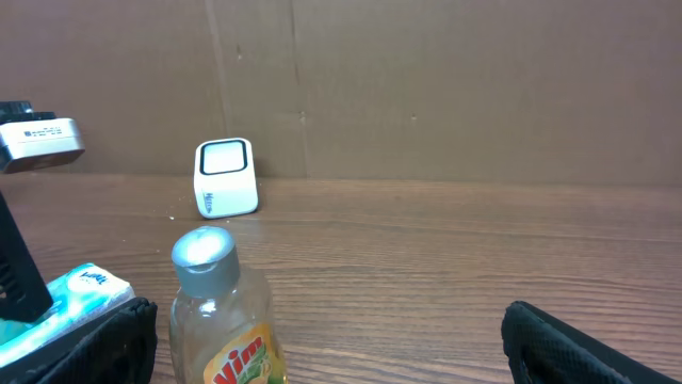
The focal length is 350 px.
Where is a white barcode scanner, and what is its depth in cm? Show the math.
Pixel: (226, 191)
Edges: (194, 182), (253, 174)
Span in the image = sqrt((253 - 194)^2 + (182 - 174)^2) = 60 px
Actual span ≈ 8.6 cm
Depth = focal length * actual span / span in the image = 350 * 8.6 / 60 = 50.2 cm
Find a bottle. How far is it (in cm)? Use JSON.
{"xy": [226, 350], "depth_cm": 17.8}
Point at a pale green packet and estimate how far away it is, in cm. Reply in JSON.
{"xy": [88, 291], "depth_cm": 22.0}
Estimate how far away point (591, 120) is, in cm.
53.0
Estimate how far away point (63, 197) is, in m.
0.624
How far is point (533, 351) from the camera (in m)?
0.081
